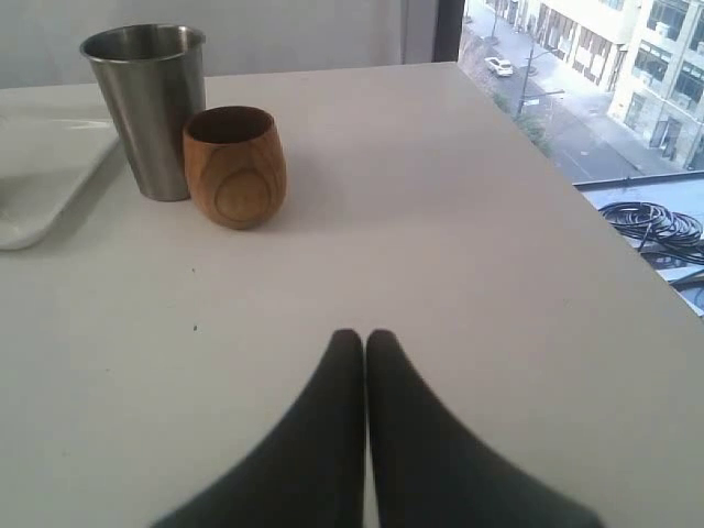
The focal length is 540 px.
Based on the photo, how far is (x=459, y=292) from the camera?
0.378 meters

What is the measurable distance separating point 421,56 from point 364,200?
0.448 meters

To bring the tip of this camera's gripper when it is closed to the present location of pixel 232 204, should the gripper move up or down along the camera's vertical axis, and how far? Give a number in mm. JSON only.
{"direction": "up", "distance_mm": 60}

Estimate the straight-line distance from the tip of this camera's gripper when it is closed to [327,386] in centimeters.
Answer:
3.0

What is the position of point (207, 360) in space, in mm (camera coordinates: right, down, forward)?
(-85, 71, 321)

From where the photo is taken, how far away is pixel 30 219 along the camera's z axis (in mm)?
432

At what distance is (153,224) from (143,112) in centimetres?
8.8

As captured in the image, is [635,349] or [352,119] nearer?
[635,349]

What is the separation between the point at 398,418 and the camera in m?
0.081

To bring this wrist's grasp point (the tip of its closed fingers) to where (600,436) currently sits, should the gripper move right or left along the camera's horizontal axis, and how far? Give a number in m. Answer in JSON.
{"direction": "right", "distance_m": 0.130}

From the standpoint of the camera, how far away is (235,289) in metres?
0.372

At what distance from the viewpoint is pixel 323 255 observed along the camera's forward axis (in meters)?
0.406

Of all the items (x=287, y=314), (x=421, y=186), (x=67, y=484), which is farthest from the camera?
(x=421, y=186)

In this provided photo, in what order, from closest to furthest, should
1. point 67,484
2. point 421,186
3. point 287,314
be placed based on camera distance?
point 67,484 < point 287,314 < point 421,186

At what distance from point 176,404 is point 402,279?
170 mm

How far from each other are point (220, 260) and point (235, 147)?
83 mm

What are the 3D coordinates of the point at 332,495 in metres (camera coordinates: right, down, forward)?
(-0.002, 0.029, 0.062)

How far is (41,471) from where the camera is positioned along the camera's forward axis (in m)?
0.262

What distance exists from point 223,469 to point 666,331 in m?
0.283

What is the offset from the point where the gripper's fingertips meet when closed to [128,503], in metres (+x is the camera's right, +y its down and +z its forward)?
(-0.104, 0.087, 0.131)

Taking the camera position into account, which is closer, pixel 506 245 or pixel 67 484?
pixel 67 484

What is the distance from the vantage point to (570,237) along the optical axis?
0.436m

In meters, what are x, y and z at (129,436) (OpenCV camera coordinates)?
(-0.113, 0.100, 0.279)

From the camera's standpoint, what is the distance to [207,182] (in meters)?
0.387

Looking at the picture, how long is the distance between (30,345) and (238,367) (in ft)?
0.415

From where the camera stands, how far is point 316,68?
0.783 meters
